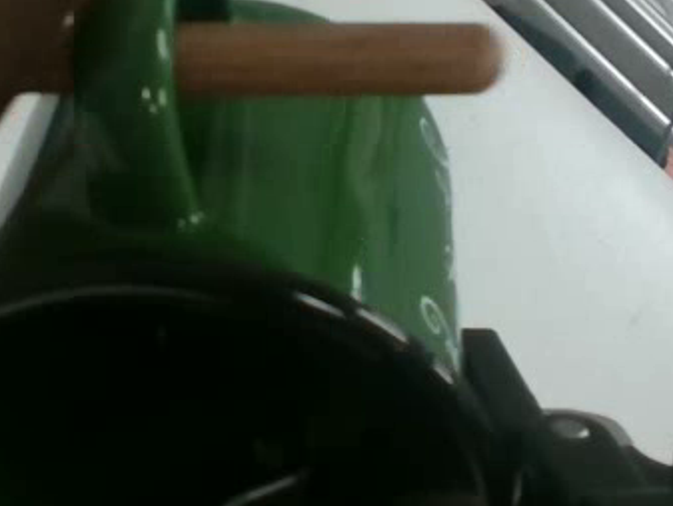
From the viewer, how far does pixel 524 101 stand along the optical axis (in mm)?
644

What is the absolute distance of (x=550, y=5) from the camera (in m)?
0.868

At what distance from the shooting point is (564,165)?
2.096 ft

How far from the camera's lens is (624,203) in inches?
25.60

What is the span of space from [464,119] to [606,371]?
0.139 m

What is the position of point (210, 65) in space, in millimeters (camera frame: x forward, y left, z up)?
(144, 15, 23)

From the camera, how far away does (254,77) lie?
0.476ft

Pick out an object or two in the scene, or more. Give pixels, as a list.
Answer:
- green mug (326,187)

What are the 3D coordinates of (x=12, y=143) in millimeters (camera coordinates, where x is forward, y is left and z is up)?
(469, 128, 43)

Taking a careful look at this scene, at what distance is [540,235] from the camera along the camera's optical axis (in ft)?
1.983

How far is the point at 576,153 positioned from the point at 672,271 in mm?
77

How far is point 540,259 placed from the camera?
0.597 meters

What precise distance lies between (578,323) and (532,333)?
0.102ft

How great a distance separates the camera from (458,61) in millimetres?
141
